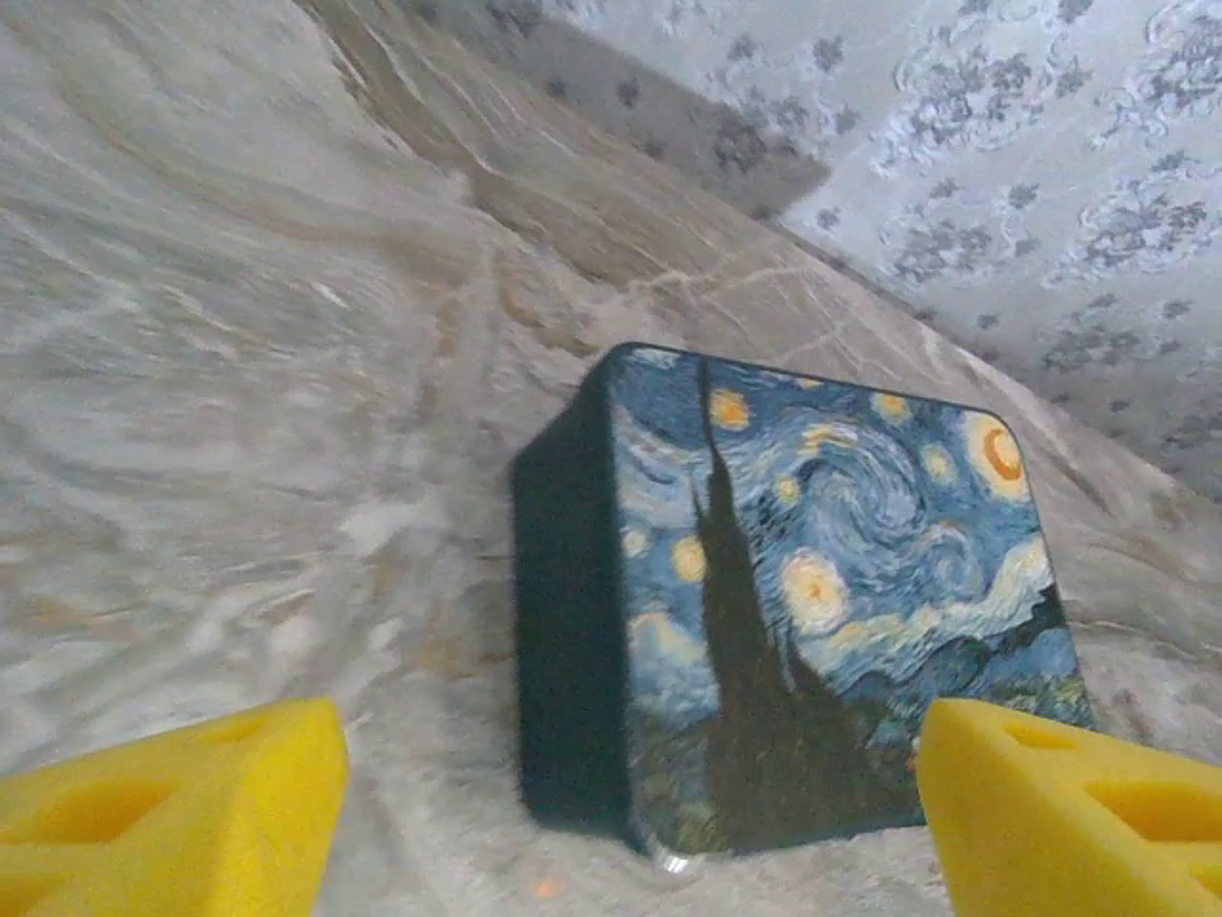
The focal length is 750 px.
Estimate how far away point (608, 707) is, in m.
0.175
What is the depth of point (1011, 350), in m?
0.427
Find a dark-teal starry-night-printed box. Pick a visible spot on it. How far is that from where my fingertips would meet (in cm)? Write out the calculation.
Where the fingertips would meet: pixel (630, 741), depth ~ 9.3 cm
Dark-teal starry-night-printed box: pixel (770, 562), depth ~ 20.1 cm
Forward = object depth - fingertip depth = 20.1 - 9.3 = 10.8 cm
Right of the fingertips ~ 3.9 cm
Down from the fingertips ~ -0.7 cm
Straight-line distance = sqrt(forward**2 + right**2 + down**2) = sqrt(10.8**2 + 3.9**2 + (-0.7)**2) = 11.5 cm
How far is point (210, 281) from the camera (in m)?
0.232
